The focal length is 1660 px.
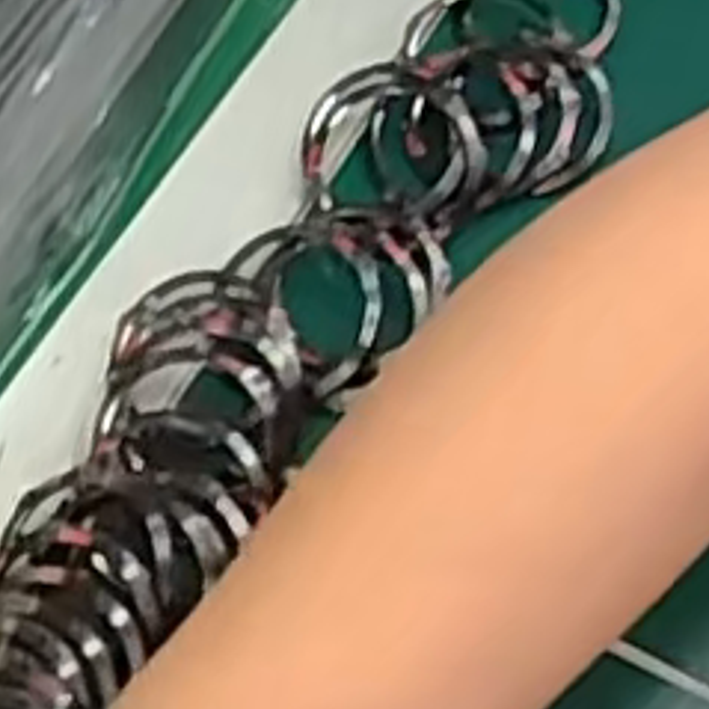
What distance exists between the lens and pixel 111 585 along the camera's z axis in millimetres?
385

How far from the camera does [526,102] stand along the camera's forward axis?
453 millimetres

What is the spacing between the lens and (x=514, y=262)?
314 mm

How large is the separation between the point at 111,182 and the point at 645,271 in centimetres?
20.7

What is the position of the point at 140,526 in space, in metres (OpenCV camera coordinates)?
(-0.049, 0.039, 0.390)

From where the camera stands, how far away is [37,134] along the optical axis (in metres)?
0.435

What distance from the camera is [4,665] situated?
373mm

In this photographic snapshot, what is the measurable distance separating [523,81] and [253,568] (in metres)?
0.197

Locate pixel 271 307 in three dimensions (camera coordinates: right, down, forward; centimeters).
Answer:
(-2.1, -1.3, 43.0)

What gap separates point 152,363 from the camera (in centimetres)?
41.8

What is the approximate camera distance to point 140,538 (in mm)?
388

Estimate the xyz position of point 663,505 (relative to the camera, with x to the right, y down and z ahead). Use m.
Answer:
(0.058, 0.028, 0.312)

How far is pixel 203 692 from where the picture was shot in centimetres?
29.1

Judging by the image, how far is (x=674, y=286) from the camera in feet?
0.992

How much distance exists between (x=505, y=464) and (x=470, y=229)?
14.5 centimetres
